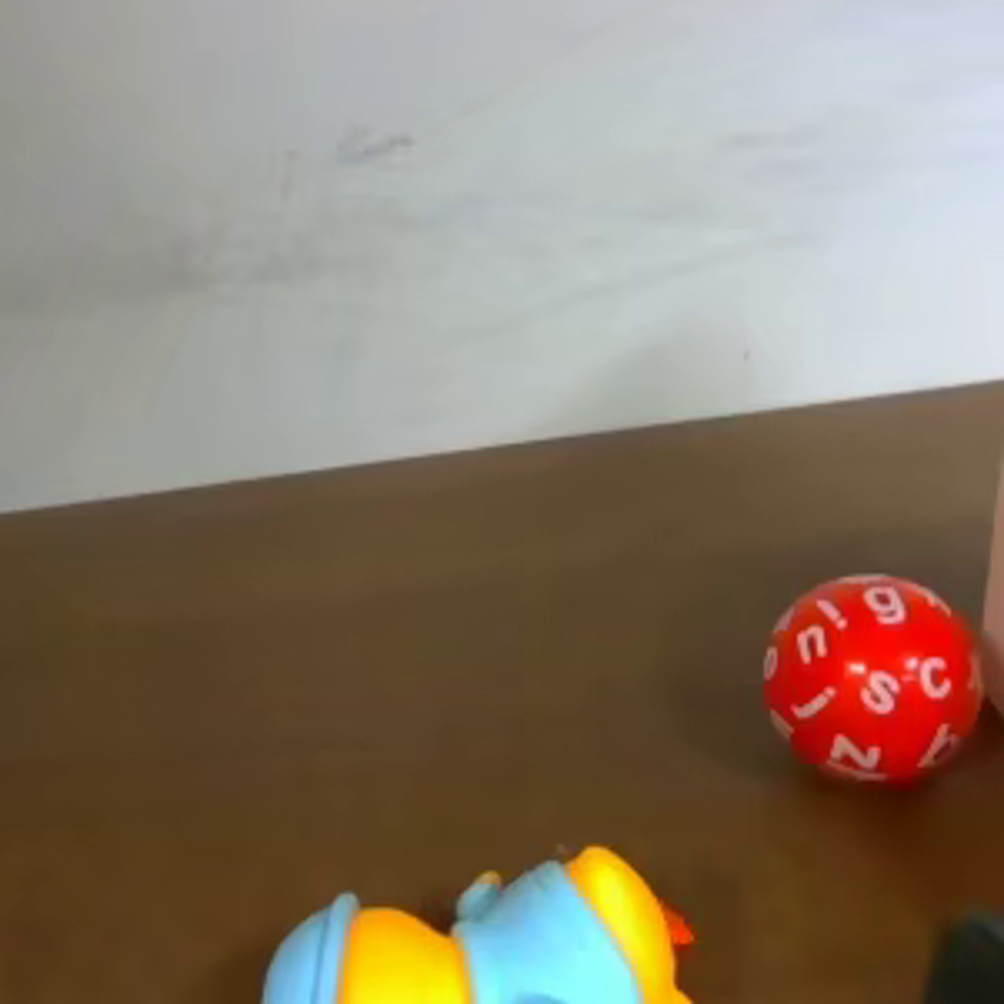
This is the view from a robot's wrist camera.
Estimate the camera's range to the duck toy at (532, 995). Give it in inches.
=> Roughly 9.8in.
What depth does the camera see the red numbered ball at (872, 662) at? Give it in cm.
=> Roughly 31.8cm.
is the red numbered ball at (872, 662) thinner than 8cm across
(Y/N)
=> Y.
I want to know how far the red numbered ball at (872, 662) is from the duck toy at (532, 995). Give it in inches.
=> Roughly 5.8in.
